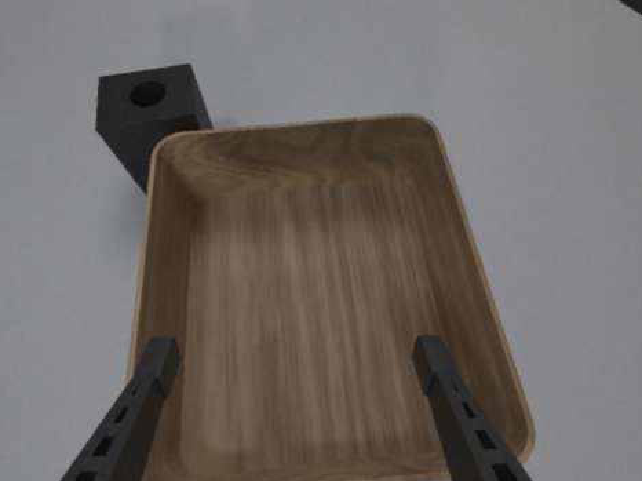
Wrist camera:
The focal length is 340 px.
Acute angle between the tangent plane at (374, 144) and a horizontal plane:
90°
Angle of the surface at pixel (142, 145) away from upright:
0°
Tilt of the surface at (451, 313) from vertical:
0°
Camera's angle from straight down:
28°
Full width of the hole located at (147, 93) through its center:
24 mm
